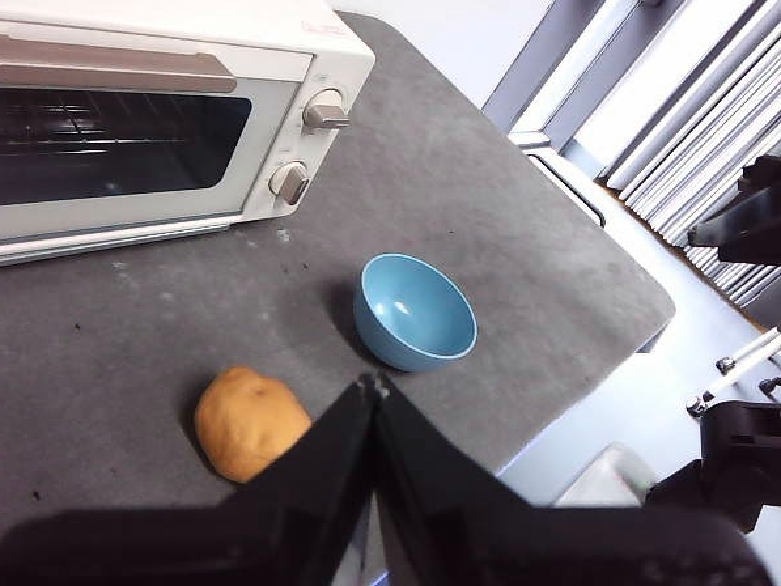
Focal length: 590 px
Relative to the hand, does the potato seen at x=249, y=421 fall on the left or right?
Left
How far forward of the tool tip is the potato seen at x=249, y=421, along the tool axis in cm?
Roughly 21.8 centimetres
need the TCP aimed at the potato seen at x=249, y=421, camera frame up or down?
Down
